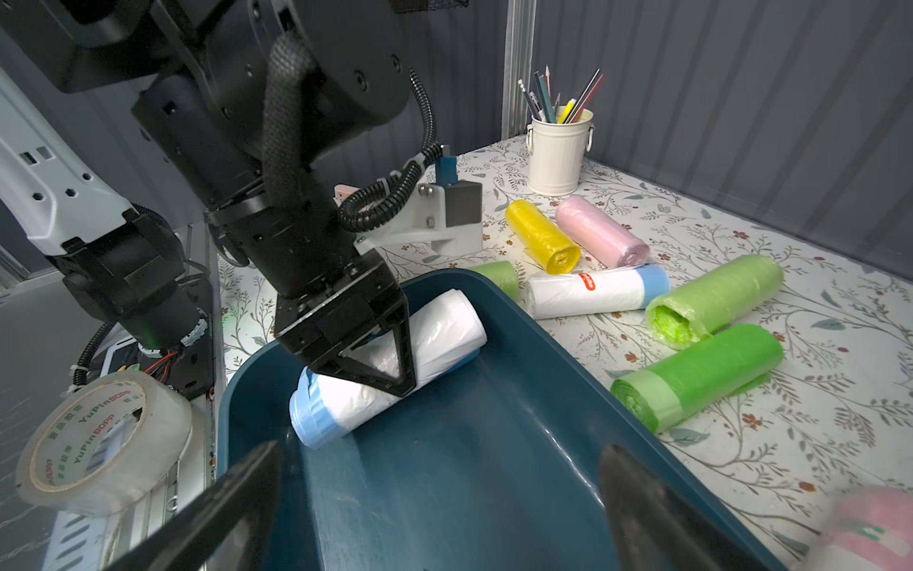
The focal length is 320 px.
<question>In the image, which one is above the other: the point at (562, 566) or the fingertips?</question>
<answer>the fingertips</answer>
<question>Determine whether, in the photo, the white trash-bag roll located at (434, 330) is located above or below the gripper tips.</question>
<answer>above</answer>
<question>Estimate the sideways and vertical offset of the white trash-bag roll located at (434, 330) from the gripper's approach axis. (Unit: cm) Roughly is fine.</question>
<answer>left: 1, down: 4</answer>
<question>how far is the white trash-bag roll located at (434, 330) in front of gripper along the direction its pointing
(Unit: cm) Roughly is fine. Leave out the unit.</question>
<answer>13</answer>
